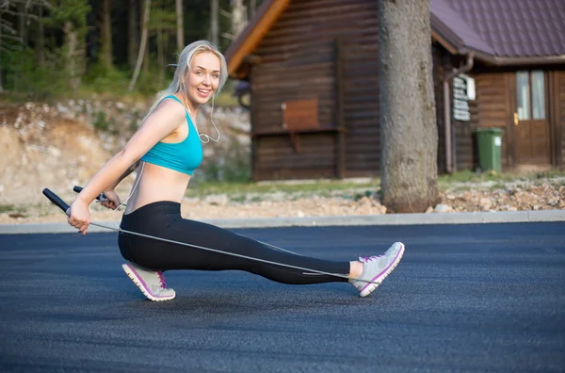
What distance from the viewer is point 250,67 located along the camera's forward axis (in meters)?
21.9

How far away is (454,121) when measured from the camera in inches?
781

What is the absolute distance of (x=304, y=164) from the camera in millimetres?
21156

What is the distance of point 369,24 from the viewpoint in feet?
66.4

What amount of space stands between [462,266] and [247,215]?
6.26 metres

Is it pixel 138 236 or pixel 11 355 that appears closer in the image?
pixel 11 355

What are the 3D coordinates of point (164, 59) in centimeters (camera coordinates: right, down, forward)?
(-708, -759, 4516)

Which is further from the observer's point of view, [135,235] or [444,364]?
[135,235]

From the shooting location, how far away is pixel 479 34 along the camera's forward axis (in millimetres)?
20688

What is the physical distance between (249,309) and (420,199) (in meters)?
7.30

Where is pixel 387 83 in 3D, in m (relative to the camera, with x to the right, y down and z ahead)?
(1.63, -1.60, 11.73)

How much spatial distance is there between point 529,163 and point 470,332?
59.4ft

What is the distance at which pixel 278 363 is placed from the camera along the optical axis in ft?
10.3

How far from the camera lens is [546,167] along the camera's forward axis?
20.5 m

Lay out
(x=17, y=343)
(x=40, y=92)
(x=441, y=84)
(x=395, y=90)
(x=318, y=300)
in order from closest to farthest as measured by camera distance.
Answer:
(x=17, y=343) < (x=318, y=300) < (x=395, y=90) < (x=441, y=84) < (x=40, y=92)

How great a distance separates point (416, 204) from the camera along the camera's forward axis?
37.3 feet

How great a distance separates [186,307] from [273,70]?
686 inches

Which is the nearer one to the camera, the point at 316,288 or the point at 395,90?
the point at 316,288

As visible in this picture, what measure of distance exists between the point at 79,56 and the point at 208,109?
6446mm

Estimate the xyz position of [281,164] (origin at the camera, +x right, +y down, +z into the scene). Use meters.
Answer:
(-0.04, -0.63, 21.53)

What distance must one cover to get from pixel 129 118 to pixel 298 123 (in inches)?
448

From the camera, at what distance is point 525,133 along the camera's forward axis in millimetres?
20844

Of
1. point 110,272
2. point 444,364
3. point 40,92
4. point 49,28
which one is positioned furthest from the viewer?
point 49,28
